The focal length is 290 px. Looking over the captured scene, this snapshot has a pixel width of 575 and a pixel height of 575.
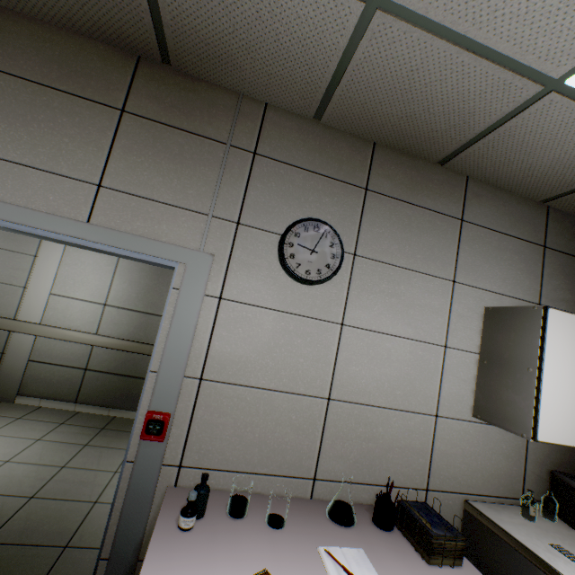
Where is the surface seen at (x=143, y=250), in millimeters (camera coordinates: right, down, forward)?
(-839, -217, 1673)

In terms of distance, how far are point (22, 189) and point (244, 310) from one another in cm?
139

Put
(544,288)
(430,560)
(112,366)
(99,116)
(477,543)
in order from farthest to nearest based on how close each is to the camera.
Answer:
(112,366) → (544,288) → (477,543) → (99,116) → (430,560)

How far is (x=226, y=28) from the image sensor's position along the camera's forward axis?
4.89 feet

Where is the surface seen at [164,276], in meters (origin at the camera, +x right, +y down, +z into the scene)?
(-2.01, -0.18, 4.72)

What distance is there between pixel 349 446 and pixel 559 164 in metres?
2.35

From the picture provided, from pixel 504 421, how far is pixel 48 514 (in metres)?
3.47

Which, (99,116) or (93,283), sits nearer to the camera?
(99,116)

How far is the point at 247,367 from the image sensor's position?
1.76 meters

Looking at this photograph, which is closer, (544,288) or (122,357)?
(544,288)

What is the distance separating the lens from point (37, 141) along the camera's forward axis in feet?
5.31

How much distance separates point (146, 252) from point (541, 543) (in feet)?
9.23

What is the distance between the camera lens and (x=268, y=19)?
140 centimetres

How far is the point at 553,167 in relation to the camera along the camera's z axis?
6.48 feet

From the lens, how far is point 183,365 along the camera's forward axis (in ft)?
5.47

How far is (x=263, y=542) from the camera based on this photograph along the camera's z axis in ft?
4.40

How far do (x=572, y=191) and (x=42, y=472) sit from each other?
524 cm

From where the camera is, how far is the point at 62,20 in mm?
1645

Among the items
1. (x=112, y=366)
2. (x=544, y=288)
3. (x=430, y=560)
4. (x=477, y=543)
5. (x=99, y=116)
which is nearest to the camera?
(x=430, y=560)

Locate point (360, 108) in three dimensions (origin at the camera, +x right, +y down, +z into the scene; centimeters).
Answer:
(46, -113, 182)

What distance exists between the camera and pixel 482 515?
184cm

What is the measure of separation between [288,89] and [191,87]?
62 centimetres

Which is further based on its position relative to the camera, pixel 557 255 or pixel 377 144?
pixel 557 255
